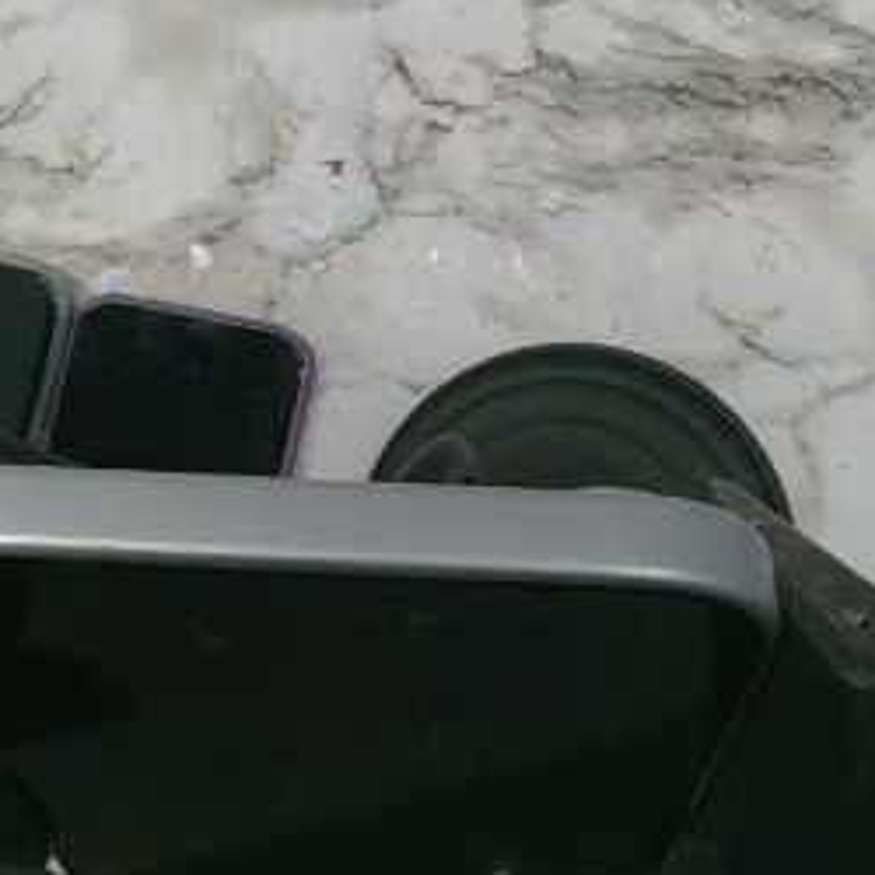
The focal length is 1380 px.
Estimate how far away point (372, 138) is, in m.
0.385
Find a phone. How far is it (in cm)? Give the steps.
Pixel: (176, 390)
Edge pixels: (65, 374), (299, 419)
Apparent size = sqrt((299 - 65)**2 + (419 - 374)**2) = 238 px
Real size ~ 6.9 cm
Distance = focal length * real size / apparent size = 1380 * 6.9 / 238 = 40.0 cm
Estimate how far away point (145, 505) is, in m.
0.105
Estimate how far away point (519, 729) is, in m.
0.123
